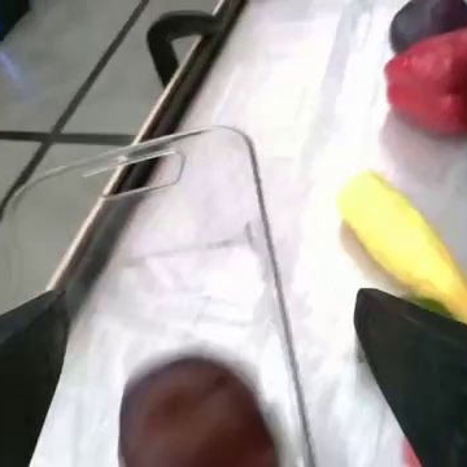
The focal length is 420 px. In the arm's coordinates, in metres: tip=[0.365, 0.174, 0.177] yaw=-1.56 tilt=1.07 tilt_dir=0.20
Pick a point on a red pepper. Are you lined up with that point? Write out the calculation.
Red pepper: at (446, 75)
Where the gripper would land, going straight down: (293, 461)
Error right in the image ≈ 0.154 m
Error up in the image ≈ 0.223 m
Image right, in the arm's axes = (cos(yaw), sin(yaw)) = (cos(-1.56), sin(-1.56)) = (0.011, -1.000)
Image up, in the arm's axes = (-sin(yaw), cos(yaw)) = (1.000, 0.011)
Move = error right × image right + error up × image up = 0.154 × (0.011, -1.000) + 0.223 × (1.000, 0.011) = (0.225, -0.152) m
Goal = tip + move = (0.365, 0.174) + (0.225, -0.152) = (0.590, 0.022) m
Distance to move = √(0.225² + (-0.152)²) = 0.272 m
Lined up (within 0.02 m)? 0.272 ≥ 0.02, so no
